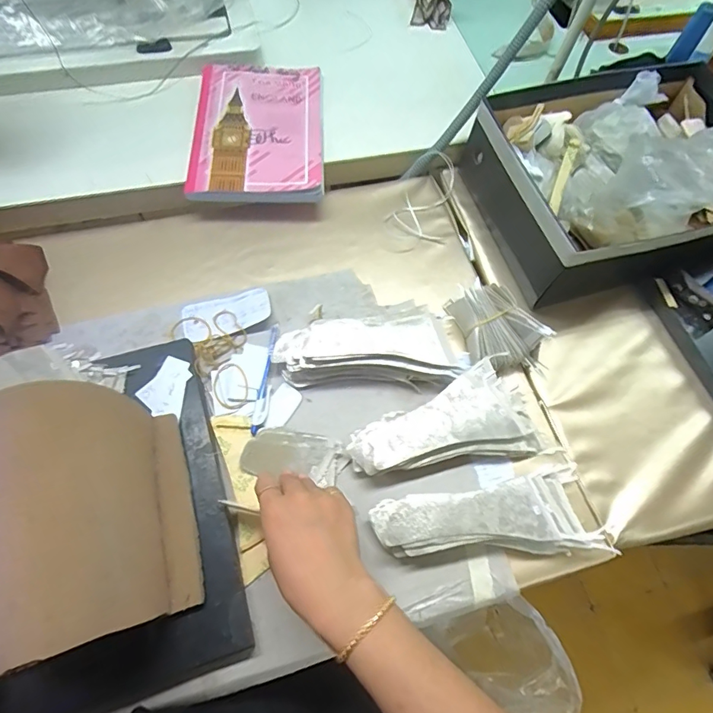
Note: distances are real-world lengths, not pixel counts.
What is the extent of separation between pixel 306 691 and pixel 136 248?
1.721 ft

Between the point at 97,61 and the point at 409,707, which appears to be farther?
the point at 97,61

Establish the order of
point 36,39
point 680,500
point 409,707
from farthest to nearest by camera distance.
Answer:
point 36,39 → point 680,500 → point 409,707

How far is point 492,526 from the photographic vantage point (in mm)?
413

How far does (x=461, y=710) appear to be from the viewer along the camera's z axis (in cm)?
27.8

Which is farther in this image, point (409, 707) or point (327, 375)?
point (327, 375)

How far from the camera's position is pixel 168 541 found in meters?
0.394

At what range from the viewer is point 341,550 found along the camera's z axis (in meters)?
0.337

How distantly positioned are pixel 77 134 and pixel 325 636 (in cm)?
74.0

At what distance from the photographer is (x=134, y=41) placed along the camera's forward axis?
64.5 centimetres

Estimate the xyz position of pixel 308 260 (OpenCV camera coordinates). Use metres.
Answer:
(-0.061, -0.121, 0.575)

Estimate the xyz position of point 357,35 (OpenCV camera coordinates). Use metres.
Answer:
(0.002, -0.529, 0.750)

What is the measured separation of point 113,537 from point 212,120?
1.735ft

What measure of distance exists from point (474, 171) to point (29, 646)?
2.196 ft

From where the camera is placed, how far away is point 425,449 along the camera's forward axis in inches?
17.57

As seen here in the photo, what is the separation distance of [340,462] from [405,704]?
0.218m

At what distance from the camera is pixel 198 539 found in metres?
0.408

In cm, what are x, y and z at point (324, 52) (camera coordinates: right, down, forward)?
(-5.2, -48.8, 73.1)

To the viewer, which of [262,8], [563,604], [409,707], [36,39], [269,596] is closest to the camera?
[409,707]

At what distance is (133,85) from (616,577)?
1.381 metres

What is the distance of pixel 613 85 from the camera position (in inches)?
23.95

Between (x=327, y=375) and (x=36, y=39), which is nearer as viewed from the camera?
(x=327, y=375)

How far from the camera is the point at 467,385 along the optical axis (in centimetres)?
47.7
